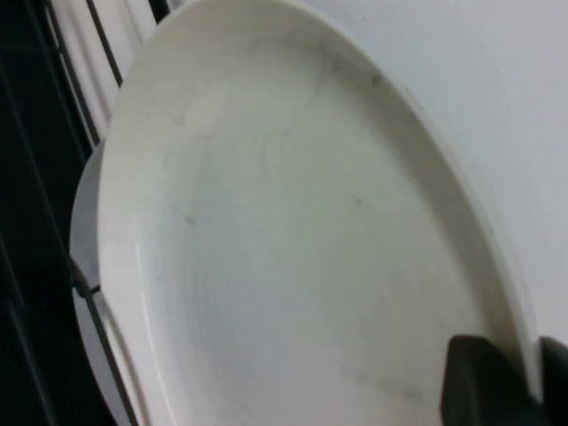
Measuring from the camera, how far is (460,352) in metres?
0.11

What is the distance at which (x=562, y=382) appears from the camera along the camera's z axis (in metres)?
0.10

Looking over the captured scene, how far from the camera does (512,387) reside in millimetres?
91

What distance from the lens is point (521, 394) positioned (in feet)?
0.29

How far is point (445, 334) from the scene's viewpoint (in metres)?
0.15

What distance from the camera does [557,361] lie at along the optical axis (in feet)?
0.33

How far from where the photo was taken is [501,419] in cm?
8.1

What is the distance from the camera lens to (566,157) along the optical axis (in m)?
0.21
